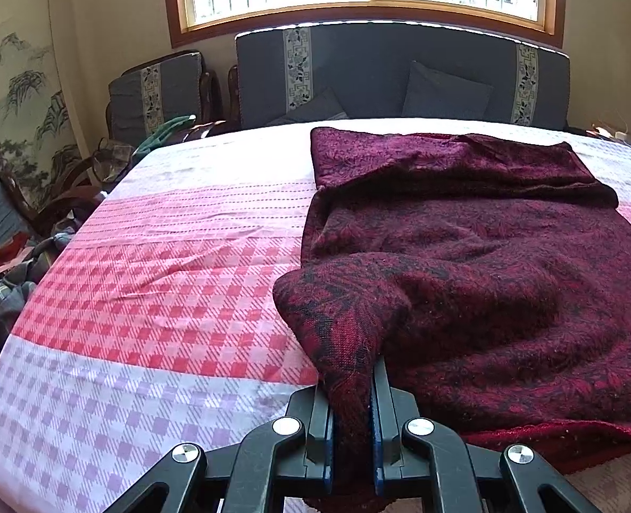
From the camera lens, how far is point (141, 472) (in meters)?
0.161

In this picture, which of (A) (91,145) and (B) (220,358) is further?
(A) (91,145)

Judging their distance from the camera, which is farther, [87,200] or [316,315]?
[87,200]

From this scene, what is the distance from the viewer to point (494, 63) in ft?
3.537

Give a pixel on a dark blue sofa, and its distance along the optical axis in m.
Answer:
[403, 77], 1.185 m

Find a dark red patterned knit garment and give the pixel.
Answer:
[498,258]

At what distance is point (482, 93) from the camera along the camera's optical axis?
3.604 feet

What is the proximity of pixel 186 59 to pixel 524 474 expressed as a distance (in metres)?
1.679

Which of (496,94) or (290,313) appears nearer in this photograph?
(290,313)

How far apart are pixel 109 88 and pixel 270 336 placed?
1.751 meters

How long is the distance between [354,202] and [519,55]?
137.8cm

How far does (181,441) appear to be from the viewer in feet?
0.588

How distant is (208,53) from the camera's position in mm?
1331

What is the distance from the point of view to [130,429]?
0.186 metres

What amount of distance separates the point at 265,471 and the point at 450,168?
364 mm

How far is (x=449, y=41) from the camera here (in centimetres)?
107.3

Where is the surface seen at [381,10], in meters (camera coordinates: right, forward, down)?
(0.260, 1.167, -1.135)

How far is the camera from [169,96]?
1.309 m

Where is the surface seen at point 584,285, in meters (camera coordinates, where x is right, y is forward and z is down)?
(0.212, 0.194, 0.020)
